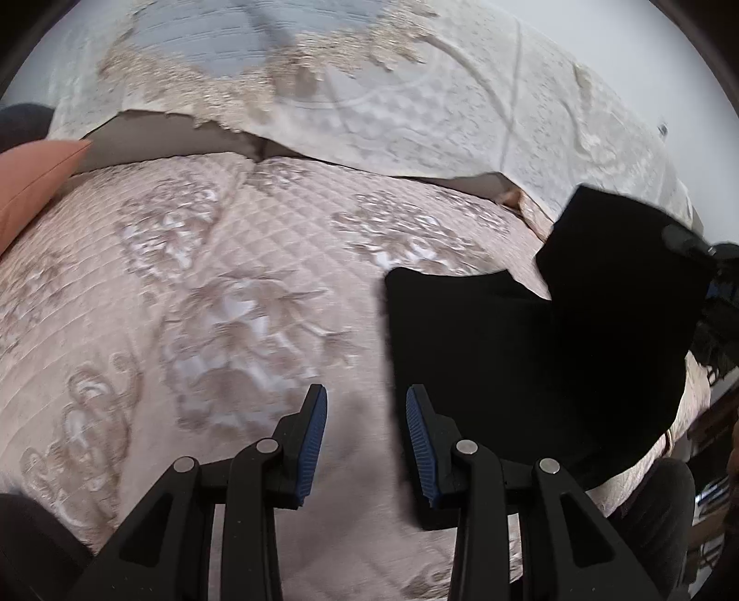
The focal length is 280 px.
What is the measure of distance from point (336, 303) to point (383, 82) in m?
0.451

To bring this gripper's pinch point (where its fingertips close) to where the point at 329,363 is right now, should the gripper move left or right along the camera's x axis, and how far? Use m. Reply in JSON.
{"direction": "left", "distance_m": 0.023}

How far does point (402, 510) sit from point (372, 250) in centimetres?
23.6

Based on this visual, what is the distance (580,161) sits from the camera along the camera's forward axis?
502 mm

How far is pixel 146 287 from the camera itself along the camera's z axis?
0.203 metres

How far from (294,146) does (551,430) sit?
1.829ft

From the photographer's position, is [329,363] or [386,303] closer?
[329,363]

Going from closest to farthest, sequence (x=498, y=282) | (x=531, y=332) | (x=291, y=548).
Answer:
(x=291, y=548), (x=531, y=332), (x=498, y=282)

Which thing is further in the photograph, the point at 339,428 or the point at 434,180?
the point at 434,180

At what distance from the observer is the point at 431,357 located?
0.644 ft

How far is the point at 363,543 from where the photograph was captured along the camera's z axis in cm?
11.0

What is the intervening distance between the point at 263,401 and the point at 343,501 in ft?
0.238

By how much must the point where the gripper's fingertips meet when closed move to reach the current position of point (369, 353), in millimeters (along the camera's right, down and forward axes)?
(4, -10, 63)

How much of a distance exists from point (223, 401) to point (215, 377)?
0.061 ft

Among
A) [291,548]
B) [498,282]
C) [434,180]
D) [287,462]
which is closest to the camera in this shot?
[287,462]

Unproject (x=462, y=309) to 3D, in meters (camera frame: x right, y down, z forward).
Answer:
(0.084, -0.008, 0.236)

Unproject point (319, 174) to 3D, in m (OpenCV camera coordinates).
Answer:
(-0.074, -0.238, 0.425)

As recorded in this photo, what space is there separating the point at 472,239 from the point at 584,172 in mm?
556

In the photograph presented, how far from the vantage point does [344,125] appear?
1.401 ft

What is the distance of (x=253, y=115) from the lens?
1.309 feet

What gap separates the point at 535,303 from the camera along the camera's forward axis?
0.261 meters

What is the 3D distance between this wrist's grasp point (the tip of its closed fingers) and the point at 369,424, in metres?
0.038

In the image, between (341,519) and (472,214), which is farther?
(472,214)

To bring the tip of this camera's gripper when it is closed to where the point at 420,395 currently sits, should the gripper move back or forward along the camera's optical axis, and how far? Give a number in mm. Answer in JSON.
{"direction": "back", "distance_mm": 21}

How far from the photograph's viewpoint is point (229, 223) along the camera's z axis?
0.968 feet

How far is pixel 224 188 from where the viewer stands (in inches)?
14.31

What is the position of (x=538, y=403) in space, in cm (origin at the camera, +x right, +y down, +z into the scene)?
(13.0, 6.4, 17.8)
